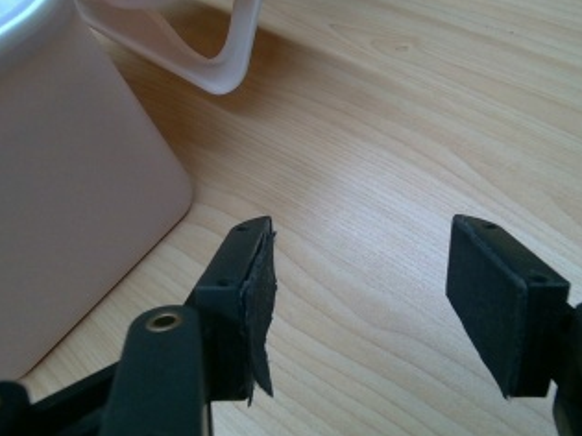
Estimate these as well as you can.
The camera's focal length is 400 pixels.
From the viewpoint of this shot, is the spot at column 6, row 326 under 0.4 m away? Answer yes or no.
Yes.

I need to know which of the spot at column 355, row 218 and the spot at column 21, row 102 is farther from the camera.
The spot at column 355, row 218.

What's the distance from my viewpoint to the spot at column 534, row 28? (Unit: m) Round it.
About 0.26 m.

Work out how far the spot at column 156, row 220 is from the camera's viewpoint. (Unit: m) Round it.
About 0.23 m.

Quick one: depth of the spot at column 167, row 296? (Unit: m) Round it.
About 0.22 m.

